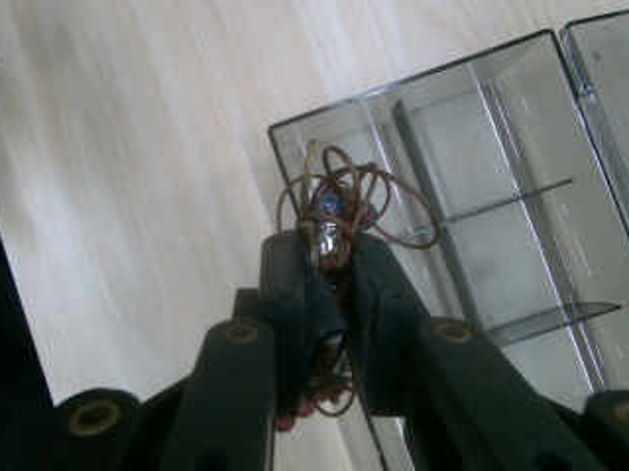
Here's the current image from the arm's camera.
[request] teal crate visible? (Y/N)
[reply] N
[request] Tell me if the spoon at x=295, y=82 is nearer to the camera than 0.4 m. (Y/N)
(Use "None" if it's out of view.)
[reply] None
[request] What distance is there between pixel x=305, y=71 and pixel x=488, y=222? In metres, please. Tell me briefly.
[reply] Somewhere around 0.121 m.
[request] How much distance separates the camera from the box at x=494, y=148? In metres, please. Tell me briefly. (Use "None" if it's out of view.)
[reply] Maybe 0.223 m.
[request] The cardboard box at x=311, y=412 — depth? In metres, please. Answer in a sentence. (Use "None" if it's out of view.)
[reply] None
